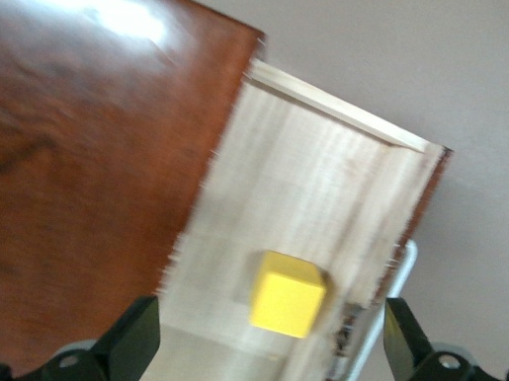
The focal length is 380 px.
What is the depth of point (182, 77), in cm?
23.8
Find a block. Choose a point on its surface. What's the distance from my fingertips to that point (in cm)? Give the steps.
Where the fingertips would meet: pixel (271, 317), depth ≈ 16.4 cm
Block: pixel (289, 287), depth ≈ 30.6 cm
Ahead = object depth - fingertip depth = 30.6 - 16.4 = 14.2 cm
Right of the fingertips ≈ 0.5 cm
Down from the fingertips ≈ 2.9 cm
Straight-line distance = sqrt(ahead^2 + right^2 + down^2) = sqrt(14.2^2 + 0.5^2 + 2.9^2) = 14.5 cm
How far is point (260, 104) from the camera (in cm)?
32.8
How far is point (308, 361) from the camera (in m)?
0.332
